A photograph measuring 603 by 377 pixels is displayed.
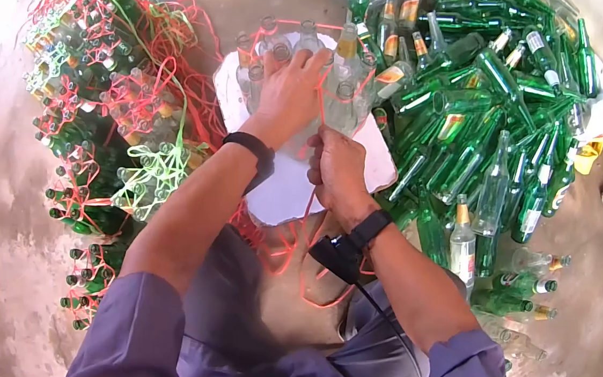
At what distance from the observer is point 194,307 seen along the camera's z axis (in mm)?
434

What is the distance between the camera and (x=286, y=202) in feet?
2.318

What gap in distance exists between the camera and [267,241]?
2.851 ft

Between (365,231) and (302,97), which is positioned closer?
(365,231)

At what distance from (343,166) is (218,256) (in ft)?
0.708

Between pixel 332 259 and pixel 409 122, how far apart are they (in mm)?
621

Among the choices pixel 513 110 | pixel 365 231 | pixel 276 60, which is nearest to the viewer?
pixel 365 231

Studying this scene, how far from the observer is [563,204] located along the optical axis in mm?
840

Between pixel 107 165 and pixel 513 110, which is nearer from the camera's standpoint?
pixel 513 110

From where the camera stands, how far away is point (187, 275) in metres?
0.314

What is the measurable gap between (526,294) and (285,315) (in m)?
0.641

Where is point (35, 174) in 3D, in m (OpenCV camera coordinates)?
(-1.027, -0.010, 0.985)

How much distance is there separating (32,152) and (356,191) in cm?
129.2

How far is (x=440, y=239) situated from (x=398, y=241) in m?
0.496

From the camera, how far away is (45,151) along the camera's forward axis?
0.977m

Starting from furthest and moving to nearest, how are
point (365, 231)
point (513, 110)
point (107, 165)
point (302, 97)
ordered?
point (107, 165) > point (513, 110) > point (302, 97) > point (365, 231)

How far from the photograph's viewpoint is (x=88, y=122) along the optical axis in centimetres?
83.6

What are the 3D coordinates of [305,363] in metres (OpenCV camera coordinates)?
(0.009, 0.263, 0.445)

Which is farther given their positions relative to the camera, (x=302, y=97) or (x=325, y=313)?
(x=325, y=313)

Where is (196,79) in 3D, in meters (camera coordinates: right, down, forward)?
(-0.340, -0.348, 0.995)

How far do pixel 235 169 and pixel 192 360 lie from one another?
293 mm

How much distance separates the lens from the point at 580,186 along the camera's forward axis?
84.7 cm

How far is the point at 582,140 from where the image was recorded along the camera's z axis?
777 mm
